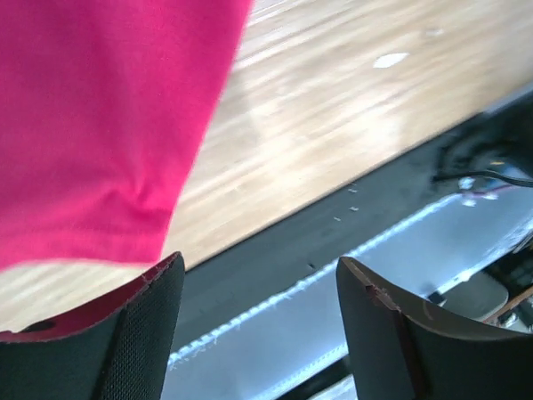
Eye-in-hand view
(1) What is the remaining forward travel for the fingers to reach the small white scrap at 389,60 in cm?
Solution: About 11.0 cm
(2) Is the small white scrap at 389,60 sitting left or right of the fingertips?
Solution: Right
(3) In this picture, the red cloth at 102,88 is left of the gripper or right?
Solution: Left
